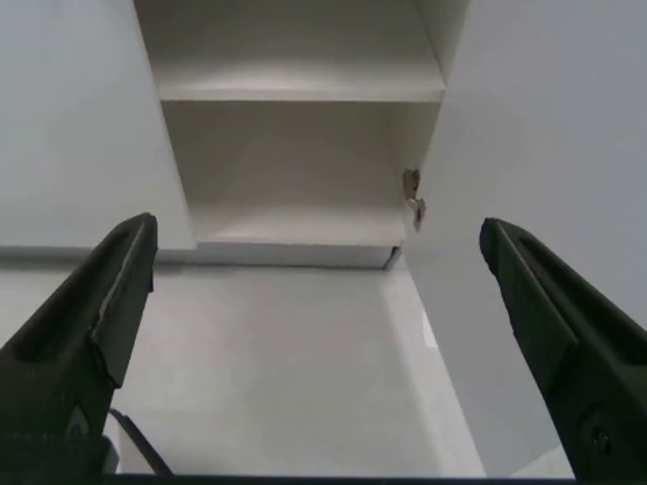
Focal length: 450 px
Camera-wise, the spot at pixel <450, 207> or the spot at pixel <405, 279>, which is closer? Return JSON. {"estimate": "spot at pixel <450, 207>"}
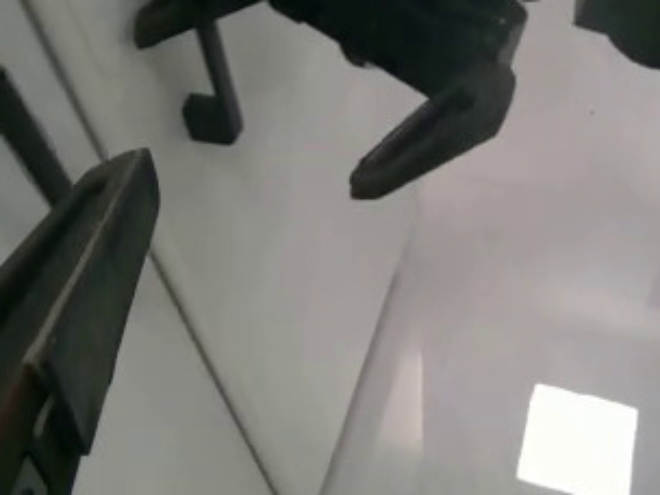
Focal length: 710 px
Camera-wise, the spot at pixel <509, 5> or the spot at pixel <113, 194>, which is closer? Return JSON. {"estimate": "spot at pixel <113, 194>"}
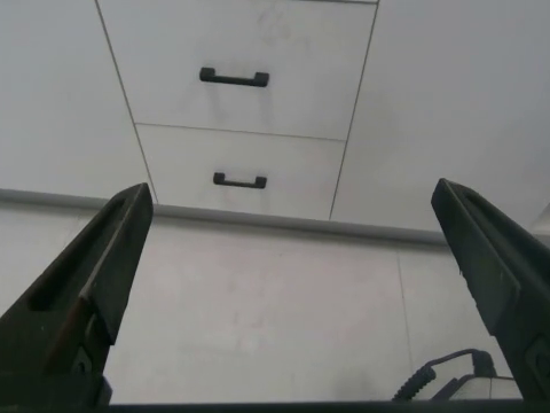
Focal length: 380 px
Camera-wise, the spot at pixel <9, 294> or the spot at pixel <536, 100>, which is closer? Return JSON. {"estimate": "spot at pixel <536, 100>"}
